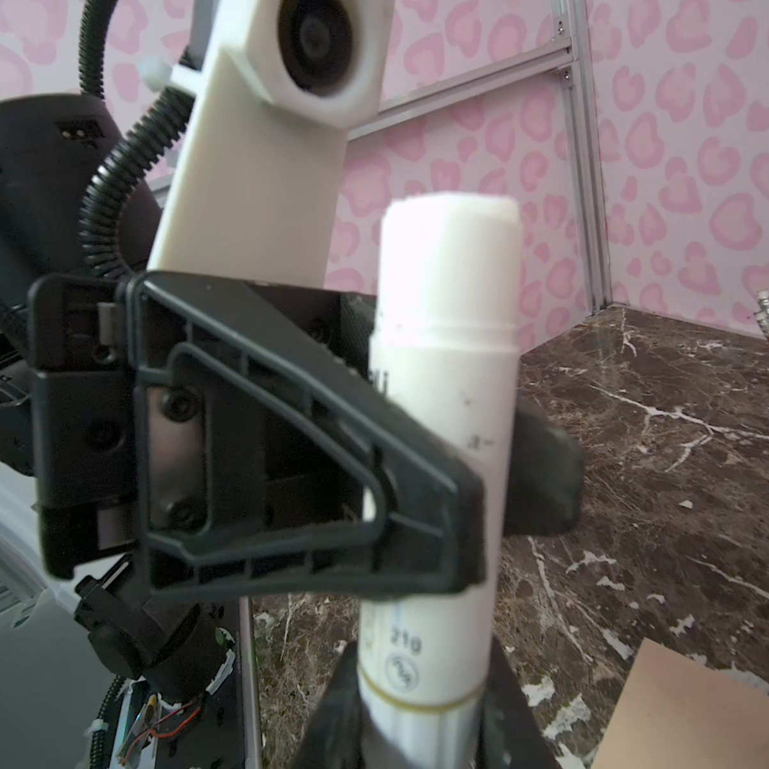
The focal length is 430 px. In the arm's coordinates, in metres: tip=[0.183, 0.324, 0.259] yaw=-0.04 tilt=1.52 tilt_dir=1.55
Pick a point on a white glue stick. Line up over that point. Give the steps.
White glue stick: at (443, 345)
Going straight down, the gripper lands at: (411, 632)
Offset right in the picture ≈ 0.025 m
Offset up in the picture ≈ 0.001 m
Picture right, in the arm's axes = (cos(yaw), sin(yaw)) = (cos(-0.04), sin(-0.04)) = (0.999, -0.040)
Picture up, in the arm's axes = (-sin(yaw), cos(yaw)) = (0.040, 0.999)
Move = offset right × picture right + offset up × picture up = 0.025 × (0.999, -0.040) + 0.001 × (0.040, 0.999) = (0.025, 0.000) m
New position = tip + move = (0.183, 0.324) + (0.025, 0.000) = (0.208, 0.324) m
Distance to move = √(0.025² + 0.000²) = 0.025 m
Lined up before the move (within 0.02 m)? 0.025 ≥ 0.02, so no
